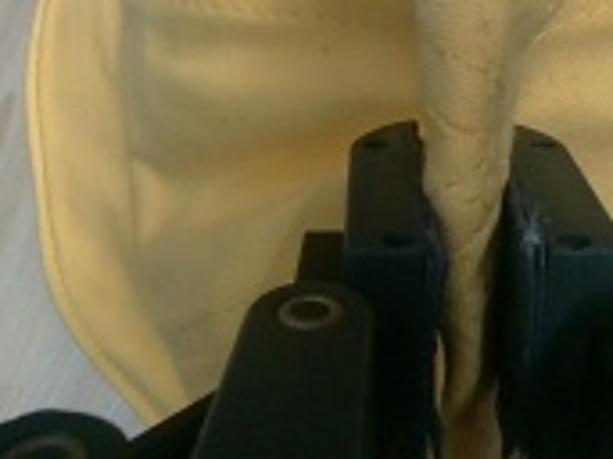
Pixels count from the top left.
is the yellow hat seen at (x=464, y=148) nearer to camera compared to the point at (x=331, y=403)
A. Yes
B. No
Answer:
B. No
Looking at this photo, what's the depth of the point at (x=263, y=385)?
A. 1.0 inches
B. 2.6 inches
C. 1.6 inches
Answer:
B. 2.6 inches
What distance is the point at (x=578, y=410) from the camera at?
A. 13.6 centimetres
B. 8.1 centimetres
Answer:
B. 8.1 centimetres
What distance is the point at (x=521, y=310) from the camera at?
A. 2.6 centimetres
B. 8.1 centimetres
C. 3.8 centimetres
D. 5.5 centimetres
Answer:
B. 8.1 centimetres
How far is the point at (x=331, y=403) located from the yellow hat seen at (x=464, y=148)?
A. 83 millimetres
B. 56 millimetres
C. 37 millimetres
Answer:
C. 37 millimetres
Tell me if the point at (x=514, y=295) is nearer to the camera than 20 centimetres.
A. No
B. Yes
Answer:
B. Yes
